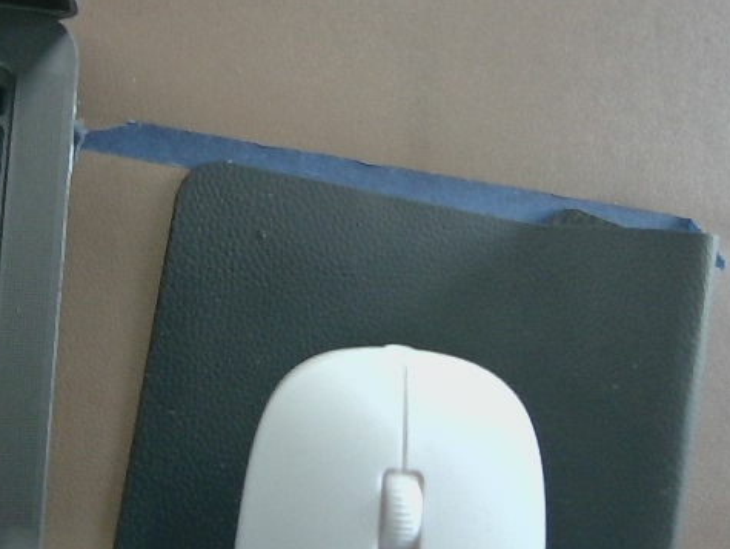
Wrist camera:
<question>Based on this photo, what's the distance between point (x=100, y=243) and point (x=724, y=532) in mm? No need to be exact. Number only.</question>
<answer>196</answer>
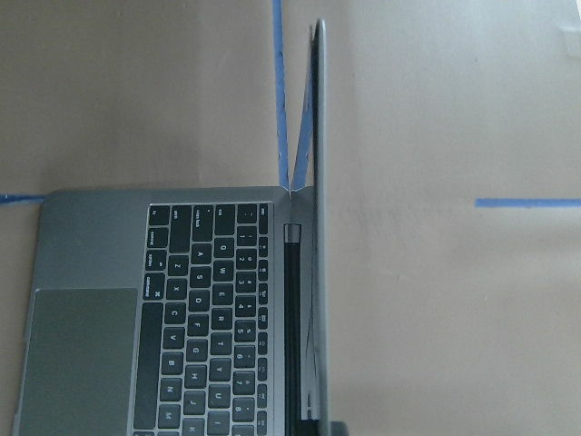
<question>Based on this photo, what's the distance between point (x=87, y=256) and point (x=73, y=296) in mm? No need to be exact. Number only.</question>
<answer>35</answer>
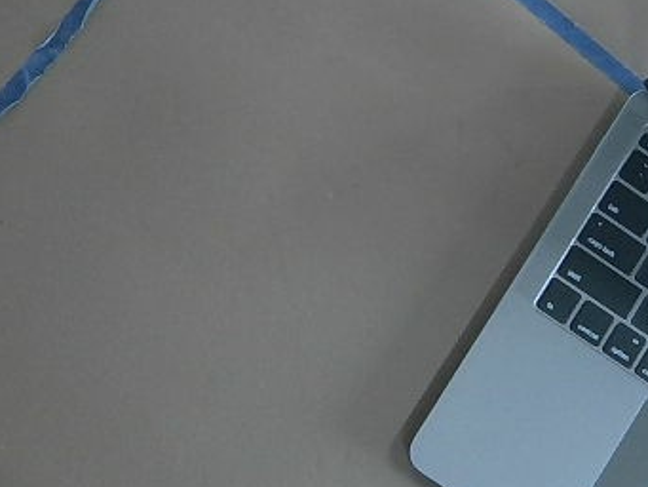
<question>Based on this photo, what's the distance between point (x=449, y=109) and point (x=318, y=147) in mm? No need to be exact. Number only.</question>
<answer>66</answer>
